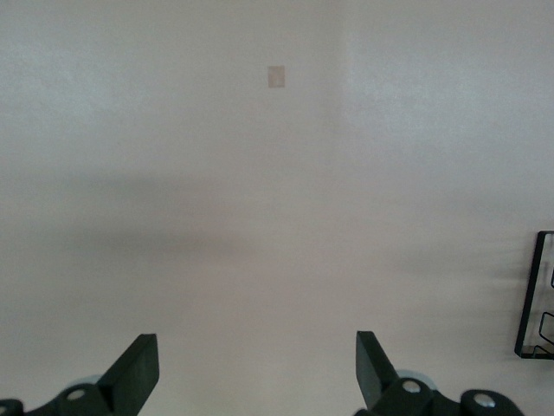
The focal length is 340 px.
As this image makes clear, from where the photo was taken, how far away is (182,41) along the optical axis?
467 millimetres

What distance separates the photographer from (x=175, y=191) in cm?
51.2

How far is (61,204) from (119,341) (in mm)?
246

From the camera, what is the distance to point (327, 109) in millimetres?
489

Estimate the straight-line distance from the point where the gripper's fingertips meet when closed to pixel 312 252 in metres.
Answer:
0.378

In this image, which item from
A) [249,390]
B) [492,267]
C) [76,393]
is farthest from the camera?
[249,390]

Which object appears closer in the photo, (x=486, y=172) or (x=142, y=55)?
(x=142, y=55)

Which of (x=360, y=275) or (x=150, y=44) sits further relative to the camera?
(x=360, y=275)

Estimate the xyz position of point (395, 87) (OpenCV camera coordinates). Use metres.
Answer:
(0.167, -0.179, 0.484)

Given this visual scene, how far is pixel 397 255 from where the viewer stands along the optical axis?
1.771 ft

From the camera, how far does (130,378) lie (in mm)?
123

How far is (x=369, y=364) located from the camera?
12.6 centimetres

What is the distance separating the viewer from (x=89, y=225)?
0.522 metres

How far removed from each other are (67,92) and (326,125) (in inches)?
14.86

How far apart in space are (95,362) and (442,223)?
628mm

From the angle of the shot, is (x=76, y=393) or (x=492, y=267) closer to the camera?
(x=76, y=393)

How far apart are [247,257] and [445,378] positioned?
1.362 feet

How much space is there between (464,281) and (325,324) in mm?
241

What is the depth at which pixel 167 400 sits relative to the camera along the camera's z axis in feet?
1.948

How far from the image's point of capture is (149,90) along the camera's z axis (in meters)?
0.480

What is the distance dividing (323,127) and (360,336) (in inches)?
15.62

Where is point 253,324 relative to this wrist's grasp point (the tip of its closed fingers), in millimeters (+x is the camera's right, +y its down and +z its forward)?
(-34, 127, 399)

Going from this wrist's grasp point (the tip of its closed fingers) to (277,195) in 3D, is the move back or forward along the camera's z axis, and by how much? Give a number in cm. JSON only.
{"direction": "forward", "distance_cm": 35.1}

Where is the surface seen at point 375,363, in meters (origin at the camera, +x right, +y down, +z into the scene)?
(0.034, 0.055, 0.120)

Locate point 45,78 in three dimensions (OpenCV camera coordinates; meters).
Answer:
(-0.334, -0.190, 0.474)

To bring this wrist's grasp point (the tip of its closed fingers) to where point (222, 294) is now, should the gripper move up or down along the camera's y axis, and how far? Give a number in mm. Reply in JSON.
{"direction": "down", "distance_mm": 73}

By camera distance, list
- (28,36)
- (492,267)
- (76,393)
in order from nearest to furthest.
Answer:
(76,393)
(28,36)
(492,267)
